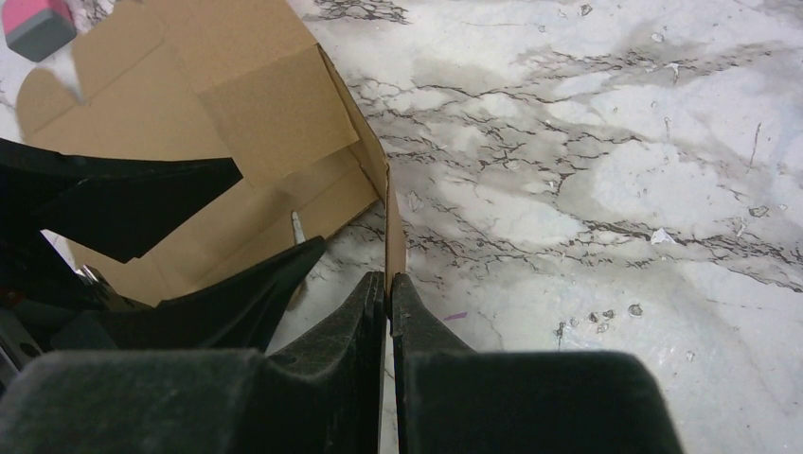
Which is it in the photo: is the box at (210, 79) to the left or to the right of the small eraser at (31, 33)? right
depth relative to the camera, the small eraser at (31, 33) vs the box at (210, 79): farther or closer? farther
